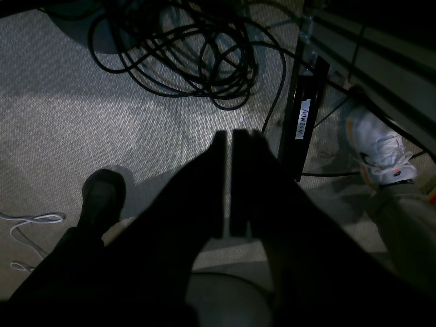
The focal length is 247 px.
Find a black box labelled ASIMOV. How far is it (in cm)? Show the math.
Position in the image: (305, 119)
Opposite edges: (285, 112), (315, 120)
Apparent size = √((315 − 285)² + (120 − 112)²) = 31 px
Actual size ≈ 7.8 cm
Depth = focal length × actual size ÷ apparent size = 247 × 7.8 ÷ 31 = 62.1 cm
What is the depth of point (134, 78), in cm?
61.2
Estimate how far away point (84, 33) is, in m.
0.556
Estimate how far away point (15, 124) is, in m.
0.715
